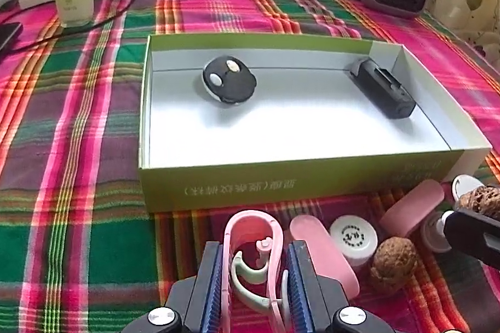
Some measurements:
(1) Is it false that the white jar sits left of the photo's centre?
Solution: yes
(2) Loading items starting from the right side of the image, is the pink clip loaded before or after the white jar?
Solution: after
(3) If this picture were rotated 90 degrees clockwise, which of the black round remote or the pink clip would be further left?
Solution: the pink clip
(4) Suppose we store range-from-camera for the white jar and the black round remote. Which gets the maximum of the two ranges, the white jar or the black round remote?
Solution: the black round remote
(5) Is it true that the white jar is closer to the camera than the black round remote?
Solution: yes
